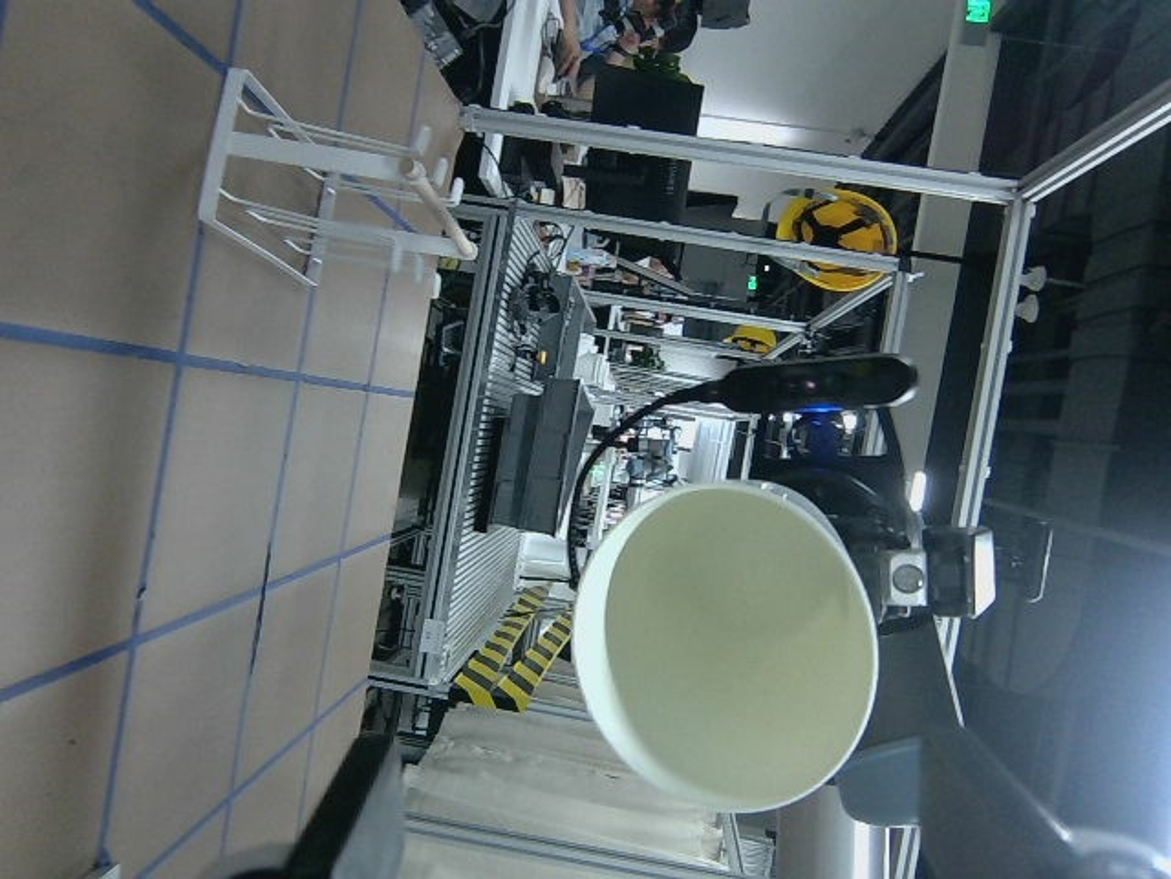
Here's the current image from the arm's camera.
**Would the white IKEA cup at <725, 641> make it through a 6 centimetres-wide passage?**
no

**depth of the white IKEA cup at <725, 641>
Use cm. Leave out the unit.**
25.8

